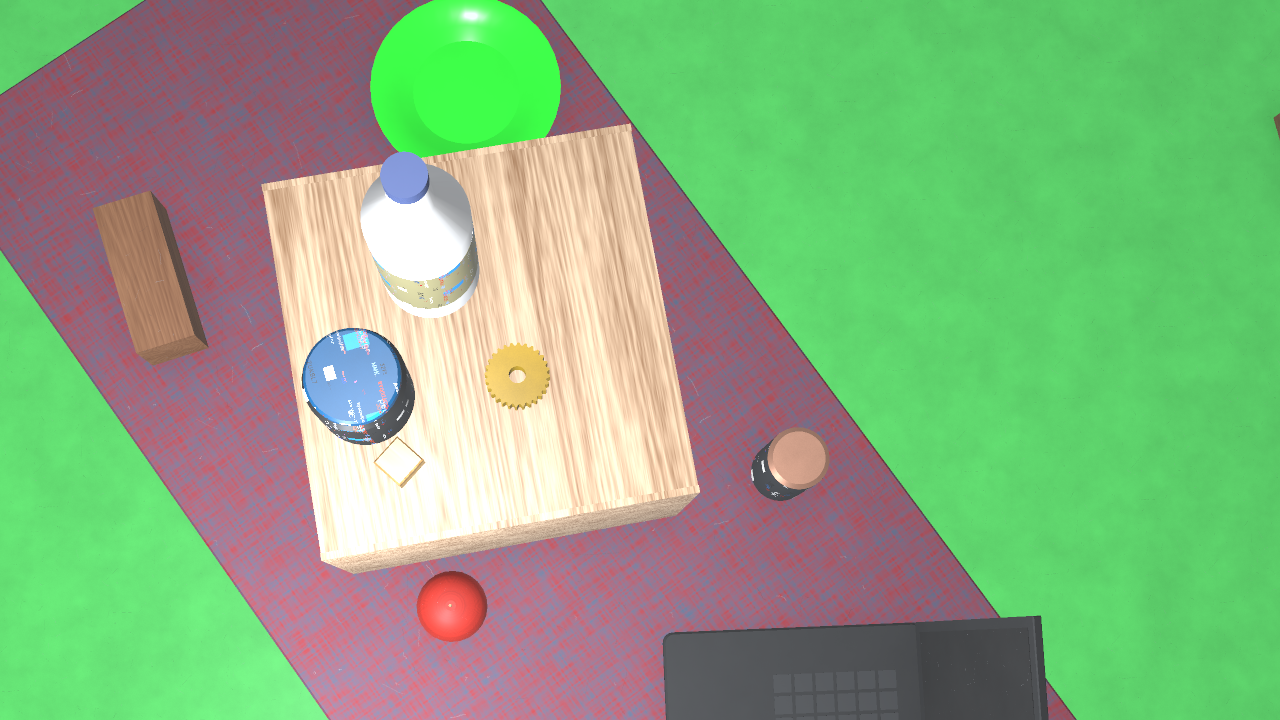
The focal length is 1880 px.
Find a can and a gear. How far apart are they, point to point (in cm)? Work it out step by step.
Can: at (790, 464), depth ≈ 159.2 cm
Gear: at (510, 364), depth ≈ 144.8 cm
Offset across the image ≈ 24.3 cm
Depth offset = 159.2 - 144.8 = 14.4 cm
Total distance = √(offset across the image² + depth offset²) = √(24.3² + 14.4²) = 28.2 cm
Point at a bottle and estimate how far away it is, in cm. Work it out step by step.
Position in the image: (421, 236)
Opposite edges: (371, 254), (471, 214)
Size in the image = √((471 - 371)² + (254 - 214)²) = 108 px
Real size ≈ 7.4 cm
Depth = focal length · real size / size in the image = 1880 · 7.4 / 108 = 128.8 cm
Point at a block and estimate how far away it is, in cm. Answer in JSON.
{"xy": [399, 462], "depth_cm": 142.5}
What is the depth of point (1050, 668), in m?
2.429
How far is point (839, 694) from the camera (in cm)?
168.5
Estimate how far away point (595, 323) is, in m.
1.477
